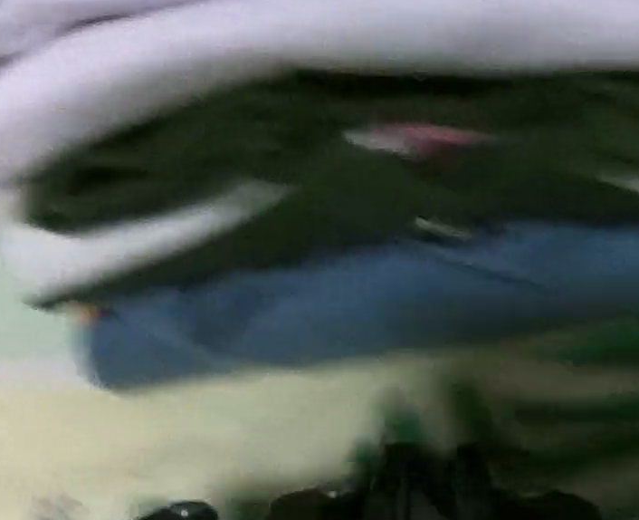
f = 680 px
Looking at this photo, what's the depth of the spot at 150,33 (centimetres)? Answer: I'd say 11.6 centimetres.
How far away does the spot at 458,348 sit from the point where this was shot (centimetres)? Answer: Estimated at 18.7 centimetres.
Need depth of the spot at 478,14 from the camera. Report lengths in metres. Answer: Its depth is about 0.115 metres.
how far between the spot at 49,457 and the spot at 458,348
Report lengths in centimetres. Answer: Somewhere around 12.9 centimetres.
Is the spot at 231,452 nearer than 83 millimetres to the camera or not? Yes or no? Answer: no
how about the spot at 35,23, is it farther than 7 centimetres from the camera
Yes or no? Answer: yes
